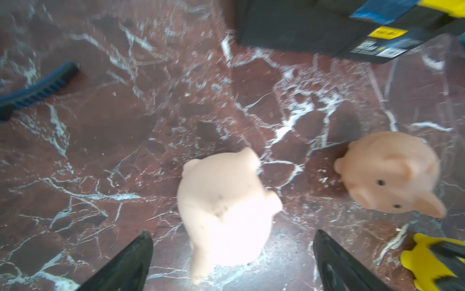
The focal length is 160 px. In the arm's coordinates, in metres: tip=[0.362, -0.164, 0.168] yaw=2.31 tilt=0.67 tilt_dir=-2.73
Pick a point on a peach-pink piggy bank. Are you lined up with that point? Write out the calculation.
Peach-pink piggy bank: at (388, 167)
Where the gripper would land if lowered vertically: (216, 214)
Gap right in the picture ≈ 0.224 m
Gap up in the picture ≈ 0.041 m
Picture right, in the arm's axes = (cos(yaw), sin(yaw)) = (cos(2.31), sin(2.31)) = (-0.674, 0.739)
Picture up, in the arm's axes = (-sin(yaw), cos(yaw)) = (-0.739, -0.674)
Move = gap right × picture right + gap up × picture up = 0.224 × (-0.674, 0.739) + 0.041 × (-0.739, -0.674) = (-0.181, 0.138) m
Goal = tip + move = (0.362, -0.164) + (-0.181, 0.138) = (0.181, -0.026) m
Distance to move = √((-0.181)² + 0.138²) = 0.228 m
Lined up (within 0.02 m)? 0.228 ≥ 0.02, so no
